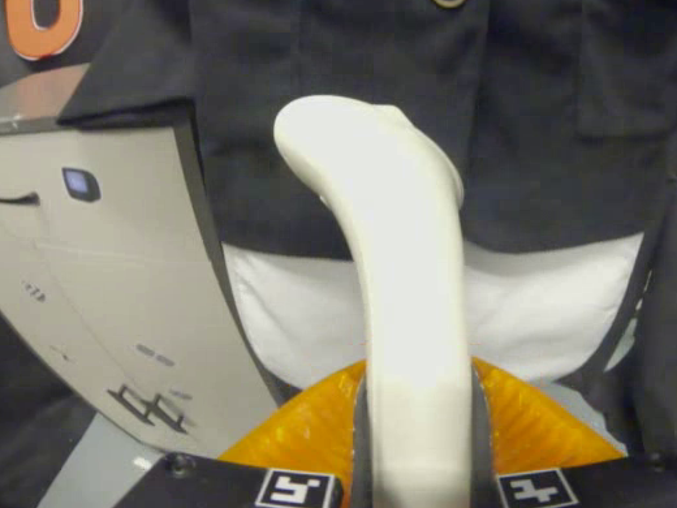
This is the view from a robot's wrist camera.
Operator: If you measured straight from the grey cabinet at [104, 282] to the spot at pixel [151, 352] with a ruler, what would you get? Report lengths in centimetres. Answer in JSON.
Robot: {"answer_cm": 13.0}
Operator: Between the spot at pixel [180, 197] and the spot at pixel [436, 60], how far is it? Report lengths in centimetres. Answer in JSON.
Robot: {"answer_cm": 22.9}
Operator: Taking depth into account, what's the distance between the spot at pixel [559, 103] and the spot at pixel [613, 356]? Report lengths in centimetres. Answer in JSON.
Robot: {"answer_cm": 108.8}
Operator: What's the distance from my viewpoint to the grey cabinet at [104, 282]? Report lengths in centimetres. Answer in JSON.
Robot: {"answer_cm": 41.3}
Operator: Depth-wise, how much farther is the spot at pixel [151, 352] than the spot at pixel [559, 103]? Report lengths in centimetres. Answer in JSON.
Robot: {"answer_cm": 26.8}
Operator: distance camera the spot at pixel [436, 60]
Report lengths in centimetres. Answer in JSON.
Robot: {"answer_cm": 20.9}
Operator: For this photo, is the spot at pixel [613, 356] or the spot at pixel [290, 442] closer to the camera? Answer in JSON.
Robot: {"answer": "spot at pixel [290, 442]"}
